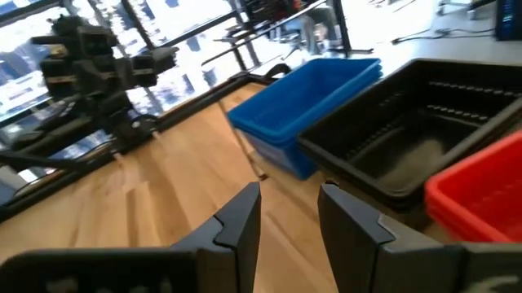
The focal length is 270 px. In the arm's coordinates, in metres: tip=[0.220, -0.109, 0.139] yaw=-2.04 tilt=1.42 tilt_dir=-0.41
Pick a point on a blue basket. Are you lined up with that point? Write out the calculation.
Blue basket: pixel (287, 107)
Spot straight below the gripper: below the image
Offset right in the image ≈ -0.005 m
Offset up in the image ≈ 0.258 m
Image right, in the arm's axes = (cos(yaw), sin(yaw)) = (cos(-2.04), sin(-2.04)) = (-0.452, -0.892)
Image up, in the arm's axes = (-sin(yaw), cos(yaw)) = (0.892, -0.452)
Move = offset right × image right + offset up × image up = -0.005 × (-0.452, -0.892) + 0.258 × (0.892, -0.452) = (0.232, -0.112) m
Target = tip + move = (0.220, -0.109) + (0.232, -0.112) = (0.452, -0.221) m
Length of the move = √(0.232² + (-0.112)²) = 0.258 m
Lined up (within 0.02 m)? 0.258 ≥ 0.02, so no
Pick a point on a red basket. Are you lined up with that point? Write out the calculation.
Red basket: pixel (474, 191)
Spot straight below the gripper: below the image
Offset right in the image ≈ 0.082 m
Offset up in the image ≈ 0.017 m
Image right, in the arm's axes = (cos(yaw), sin(yaw)) = (cos(-2.04), sin(-2.04)) = (-0.452, -0.892)
Image up, in the arm's axes = (-sin(yaw), cos(yaw)) = (0.892, -0.452)
Move = offset right × image right + offset up × image up = 0.082 × (-0.452, -0.892) + 0.017 × (0.892, -0.452) = (-0.022, -0.081) m
Target = tip + move = (0.220, -0.109) + (-0.022, -0.081) = (0.198, -0.190) m
Length of the move = √((-0.022)² + (-0.081)²) = 0.084 m
Lined up (within 0.02 m)? 0.084 ≥ 0.02, so no
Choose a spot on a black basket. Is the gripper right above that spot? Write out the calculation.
Black basket: pixel (434, 113)
Spot straight below the gripper: below the image
Offset right in the image ≈ 0.140 m
Offset up in the image ≈ 0.166 m
Image right, in the arm's axes = (cos(yaw), sin(yaw)) = (cos(-2.04), sin(-2.04)) = (-0.452, -0.892)
Image up, in the arm's axes = (-sin(yaw), cos(yaw)) = (0.892, -0.452)
Move = offset right × image right + offset up × image up = 0.140 × (-0.452, -0.892) + 0.166 × (0.892, -0.452) = (0.085, -0.200) m
Target = tip + move = (0.220, -0.109) + (0.085, -0.200) = (0.305, -0.309) m
Length of the move = √(0.085² + (-0.200)²) = 0.217 m
Lined up (within 0.02 m)? 0.217 ≥ 0.02, so no
